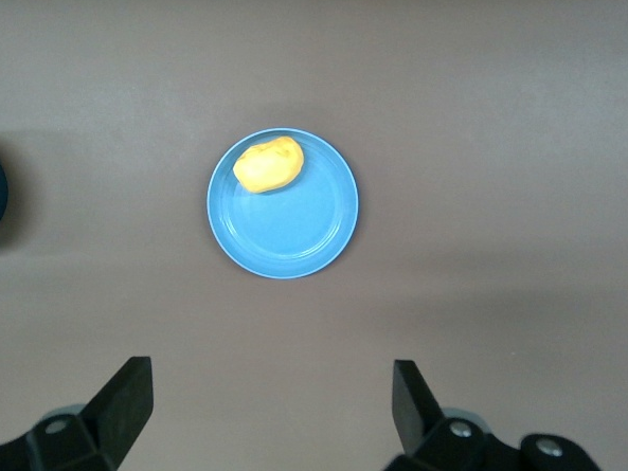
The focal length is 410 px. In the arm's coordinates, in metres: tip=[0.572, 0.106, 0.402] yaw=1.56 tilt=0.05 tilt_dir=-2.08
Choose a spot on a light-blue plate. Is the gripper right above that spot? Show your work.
Light-blue plate: pixel (283, 233)
Where the gripper would land: (305, 235)
Error right in the picture ≈ -0.031 m
Error up in the picture ≈ 0.004 m
Picture right, in the arm's axes = (cos(yaw), sin(yaw)) = (cos(1.56), sin(1.56)) = (0.011, 1.000)
Picture up, in the arm's axes = (-sin(yaw), cos(yaw)) = (-1.000, 0.011)
Move = error right × picture right + error up × picture up = -0.031 × (0.011, 1.000) + 0.004 × (-1.000, 0.011) = (-0.004, -0.031) m
New position = tip + move = (0.572, 0.106) + (-0.004, -0.031) = (0.568, 0.075) m
Distance to move = √((-0.004)² + (-0.031)²) = 0.031 m
Lined up (within 0.02 m)? 0.031 ≥ 0.02, so no
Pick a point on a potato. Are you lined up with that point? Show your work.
Potato: pixel (269, 166)
Where the gripper would land: (305, 235)
Error right in the picture ≈ -0.043 m
Error up in the picture ≈ 0.093 m
Picture right, in the arm's axes = (cos(yaw), sin(yaw)) = (cos(1.56), sin(1.56)) = (0.011, 1.000)
Picture up, in the arm's axes = (-sin(yaw), cos(yaw)) = (-1.000, 0.011)
Move = error right × picture right + error up × picture up = -0.043 × (0.011, 1.000) + 0.093 × (-1.000, 0.011) = (-0.093, -0.042) m
New position = tip + move = (0.572, 0.106) + (-0.093, -0.042) = (0.479, 0.064) m
Distance to move = √((-0.093)² + (-0.042)²) = 0.102 m
Lined up (within 0.02 m)? 0.102 ≥ 0.02, so no
